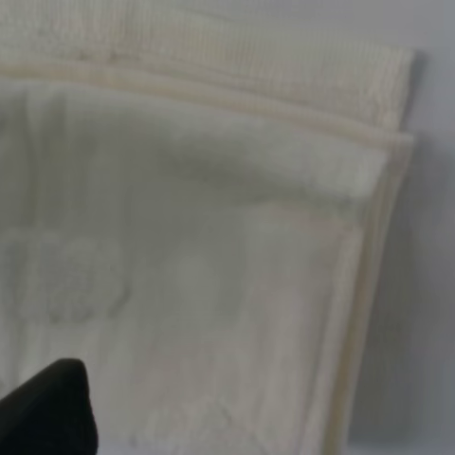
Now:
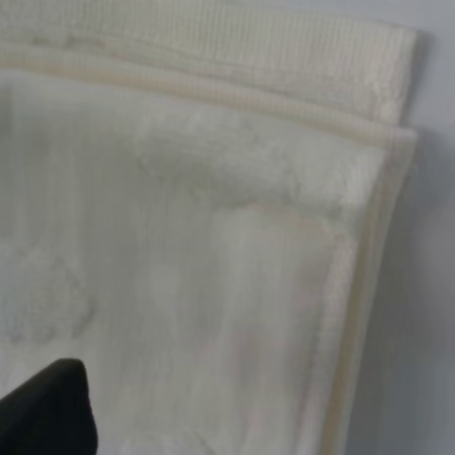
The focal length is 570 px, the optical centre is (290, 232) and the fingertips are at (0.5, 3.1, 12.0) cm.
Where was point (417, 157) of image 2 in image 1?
[415, 158]
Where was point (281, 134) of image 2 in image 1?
[297, 137]
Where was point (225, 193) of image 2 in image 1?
[248, 189]
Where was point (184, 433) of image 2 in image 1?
[207, 403]
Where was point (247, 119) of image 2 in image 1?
[269, 125]
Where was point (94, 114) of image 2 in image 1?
[135, 119]
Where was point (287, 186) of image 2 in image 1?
[303, 182]
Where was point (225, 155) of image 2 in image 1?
[250, 155]
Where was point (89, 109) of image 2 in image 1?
[131, 115]
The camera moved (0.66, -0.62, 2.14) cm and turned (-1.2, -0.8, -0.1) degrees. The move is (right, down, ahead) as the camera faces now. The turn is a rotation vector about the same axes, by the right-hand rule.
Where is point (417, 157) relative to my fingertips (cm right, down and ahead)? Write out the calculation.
Same point in image 1: (415, 158)
Lens distortion: small
Corrected for the turn = (415, 158) rotated by (1.2, 0.8, 0.1) degrees = (424, 146)
Shift in y = 146 - 157 = -11 px
Pixels from centre = 146 - 232 = -86 px
Depth = (focal length * move down - pixels from centre * move ahead) / shift = (570 * (-0.62) - (-86) * 2.14) / (-11) = (-353.4 - (-184.04)) / (-11) = -169.36 / (-11) = 15.4 cm
Right of the camera = (x - centre x) * depth / focal length = (417 - 290) * 15.4 / 570 = 3.4 cm
Down from the camera = (y - centre y) * depth / focal length = (157 - 232) * 15.4 / 570 = -2.0 cm
From the fingertips = (right, down, depth) - fingertips = (3.4, -2.0, 15.4) - (0.5, 3.1, 12.0) = (2.9, -5.1, 3.4) cm
Between the fingers? no
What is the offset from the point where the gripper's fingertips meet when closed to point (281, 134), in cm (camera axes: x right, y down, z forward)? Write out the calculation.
Same point in image 1: (297, 137)
Lens distortion: small
Corrected for the turn = (297, 137) rotated by (1.2, 0.8, 0.1) degrees = (305, 125)
Shift in x = 305 - 281 = 24 px
Pixels from centre = 305 - 290 = 15 px
Depth = (focal length * move right - pixels from centre * move ahead) / shift = (570 * 0.66 - 15 * 2.14) / 24 = (376.2 - 32.1) / 24 = 344.1 / 24 = 14.3 cm
Right of the camera = (x - centre x) * depth / focal length = (281 - 290) * 14.3 / 570 = -0.2 cm
Down from the camera = (y - centre y) * depth / focal length = (134 - 232) * 14.3 / 570 = -2.5 cm
From the fingertips = (right, down, depth) - fingertips = (-0.2, -2.5, 14.3) - (0.5, 3.1, 12.0) = (-0.7, -5.6, 2.3) cm
Between the fingers? no
